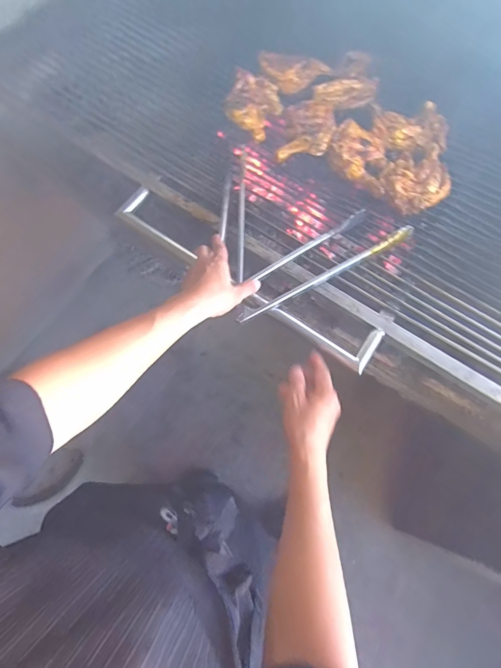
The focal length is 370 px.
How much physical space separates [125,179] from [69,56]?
396 millimetres

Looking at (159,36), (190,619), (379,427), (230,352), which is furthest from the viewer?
(230,352)

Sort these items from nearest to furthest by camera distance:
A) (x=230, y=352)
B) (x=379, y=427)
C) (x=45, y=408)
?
(x=45, y=408)
(x=379, y=427)
(x=230, y=352)

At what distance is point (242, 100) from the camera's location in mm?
771

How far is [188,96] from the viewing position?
3.220ft

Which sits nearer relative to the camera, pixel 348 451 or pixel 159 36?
pixel 159 36

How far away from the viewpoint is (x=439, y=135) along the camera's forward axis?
71.9cm

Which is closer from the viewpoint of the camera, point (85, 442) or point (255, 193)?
point (255, 193)

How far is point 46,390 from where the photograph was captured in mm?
370

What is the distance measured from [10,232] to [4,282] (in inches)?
8.29

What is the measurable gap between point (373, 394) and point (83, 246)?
1332mm

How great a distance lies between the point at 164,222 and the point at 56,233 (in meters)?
0.891

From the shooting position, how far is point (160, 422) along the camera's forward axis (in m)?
1.492

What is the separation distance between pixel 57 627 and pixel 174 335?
0.318 meters

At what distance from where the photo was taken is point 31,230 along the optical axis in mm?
1438

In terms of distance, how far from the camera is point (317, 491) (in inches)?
17.93

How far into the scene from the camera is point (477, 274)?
2.393ft

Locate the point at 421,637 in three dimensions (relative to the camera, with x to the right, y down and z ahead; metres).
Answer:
(0.556, 0.988, 1.218)

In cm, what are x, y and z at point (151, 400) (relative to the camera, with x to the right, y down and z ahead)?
(-39.7, 26.8, 150.5)

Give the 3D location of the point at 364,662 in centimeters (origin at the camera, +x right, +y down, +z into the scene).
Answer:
(37.3, 107.8, 122.9)

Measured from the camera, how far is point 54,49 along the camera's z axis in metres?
0.907

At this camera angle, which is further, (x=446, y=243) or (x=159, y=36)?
(x=159, y=36)

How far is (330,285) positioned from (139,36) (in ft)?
2.745
